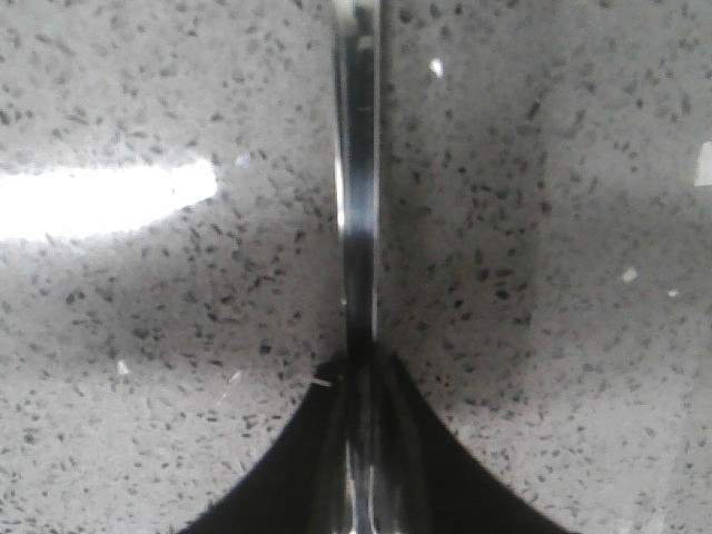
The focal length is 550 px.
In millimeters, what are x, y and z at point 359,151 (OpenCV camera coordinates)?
(1, -20, 105)

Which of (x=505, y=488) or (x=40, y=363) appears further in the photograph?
(x=40, y=363)

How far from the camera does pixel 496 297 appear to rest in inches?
4.77

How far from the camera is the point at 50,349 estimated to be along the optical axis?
11.3 cm

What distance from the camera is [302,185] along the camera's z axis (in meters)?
0.11

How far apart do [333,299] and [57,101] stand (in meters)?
0.06

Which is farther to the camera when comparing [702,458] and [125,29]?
[702,458]

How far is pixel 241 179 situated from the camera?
0.346 ft

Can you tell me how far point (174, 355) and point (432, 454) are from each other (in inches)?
2.48

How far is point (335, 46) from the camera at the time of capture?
0.10m

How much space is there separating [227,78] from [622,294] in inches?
3.79

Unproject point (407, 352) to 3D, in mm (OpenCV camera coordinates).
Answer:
(12, 22, 124)

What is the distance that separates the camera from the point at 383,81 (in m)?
0.10

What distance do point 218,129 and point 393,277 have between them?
46mm

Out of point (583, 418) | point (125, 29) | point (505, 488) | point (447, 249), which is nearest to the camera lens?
point (505, 488)

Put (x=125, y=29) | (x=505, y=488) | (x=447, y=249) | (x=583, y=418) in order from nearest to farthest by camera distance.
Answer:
(x=505, y=488)
(x=125, y=29)
(x=447, y=249)
(x=583, y=418)

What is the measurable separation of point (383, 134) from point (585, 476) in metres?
0.10

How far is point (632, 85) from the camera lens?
4.24 inches

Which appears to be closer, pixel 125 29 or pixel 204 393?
pixel 125 29

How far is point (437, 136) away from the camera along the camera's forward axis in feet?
0.35

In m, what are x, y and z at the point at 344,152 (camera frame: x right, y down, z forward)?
(-0.002, -0.019, 0.105)

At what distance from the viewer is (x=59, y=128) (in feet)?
0.32

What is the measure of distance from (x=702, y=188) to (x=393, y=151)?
67 millimetres
